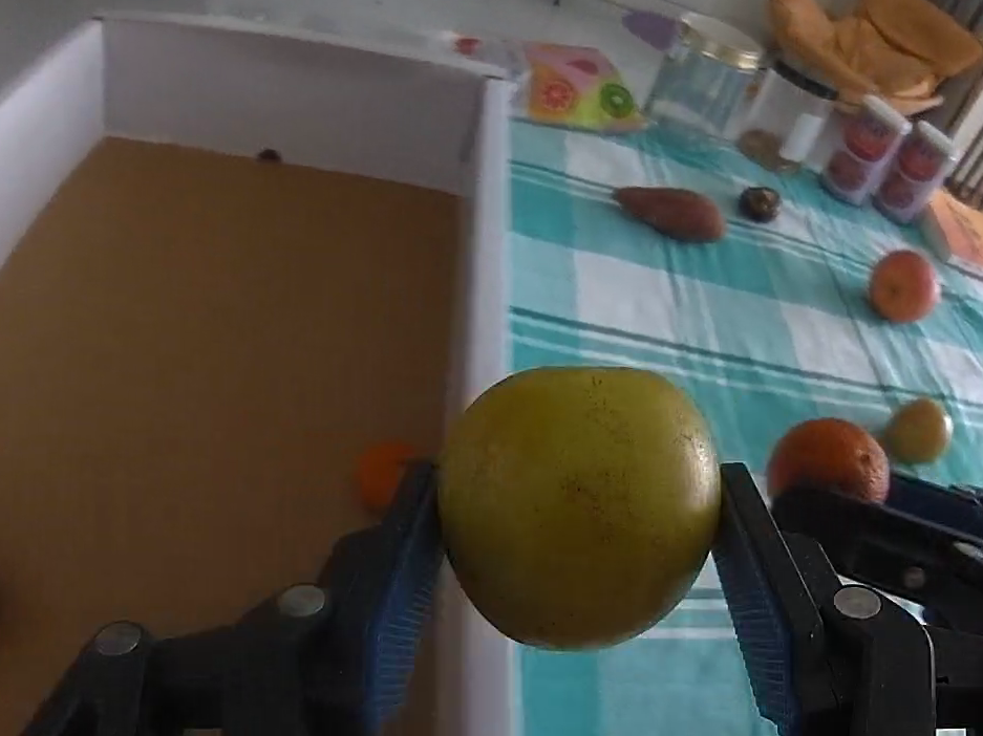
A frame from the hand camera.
Q: How much is the width of the yellow-green fruit located at x=579, y=483?
[a] 8.4 centimeters
[b] 4.7 centimeters
A: [b] 4.7 centimeters
Q: What's the range from the camera to the yellow-green fruit located at x=579, y=483?
[a] 6.2 centimeters
[b] 9.4 centimeters
[c] 4.0 centimeters
[d] 14.5 centimeters
A: [b] 9.4 centimeters
Q: Need depth of the orange book located at x=976, y=242 from the camera.
[a] 46.6 centimeters
[b] 19.1 centimeters
[c] 29.8 centimeters
[d] 72.7 centimeters
A: [d] 72.7 centimeters
Q: What depth does the camera see the brown oblong fruit located at x=678, y=214 at?
[a] 24.9 centimeters
[b] 51.1 centimeters
A: [b] 51.1 centimeters
